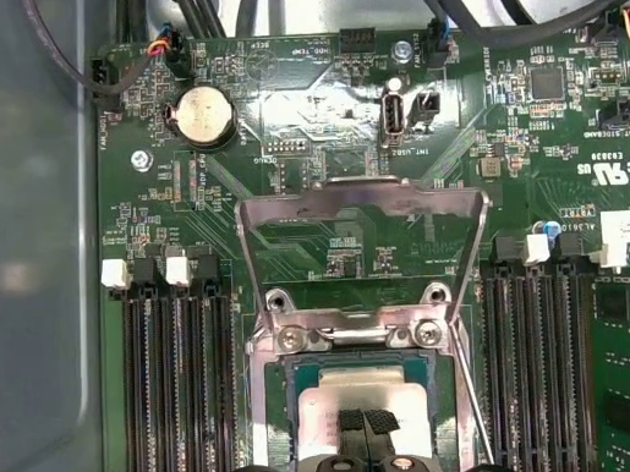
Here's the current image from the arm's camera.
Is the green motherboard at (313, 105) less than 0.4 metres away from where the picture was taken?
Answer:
yes
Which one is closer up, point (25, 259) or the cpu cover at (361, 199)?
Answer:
the cpu cover at (361, 199)
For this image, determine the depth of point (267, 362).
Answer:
16.6 centimetres
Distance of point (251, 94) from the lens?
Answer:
17.6 centimetres
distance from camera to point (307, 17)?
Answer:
19.2 centimetres
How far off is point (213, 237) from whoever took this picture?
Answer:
17.2 centimetres
